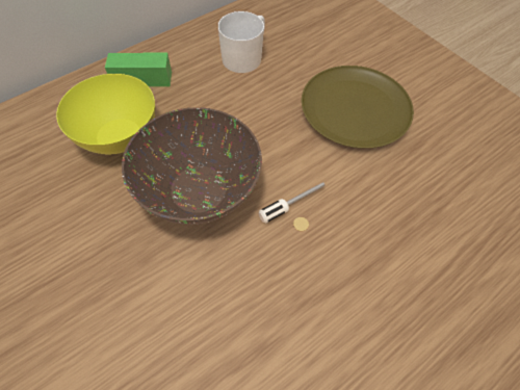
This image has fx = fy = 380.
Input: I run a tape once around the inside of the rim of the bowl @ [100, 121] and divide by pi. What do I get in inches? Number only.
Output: 5.9
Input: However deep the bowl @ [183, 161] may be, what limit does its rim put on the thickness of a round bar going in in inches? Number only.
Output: 7.7
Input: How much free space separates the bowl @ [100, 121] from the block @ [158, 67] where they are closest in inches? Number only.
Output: 2.1
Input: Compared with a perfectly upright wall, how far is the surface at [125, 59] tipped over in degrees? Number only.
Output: 90
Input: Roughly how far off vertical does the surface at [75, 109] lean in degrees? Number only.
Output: 25
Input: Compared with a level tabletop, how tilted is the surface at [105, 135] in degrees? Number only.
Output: 0
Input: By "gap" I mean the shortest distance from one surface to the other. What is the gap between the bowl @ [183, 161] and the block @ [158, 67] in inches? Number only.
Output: 5.9
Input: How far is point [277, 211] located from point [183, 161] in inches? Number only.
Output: 7.2
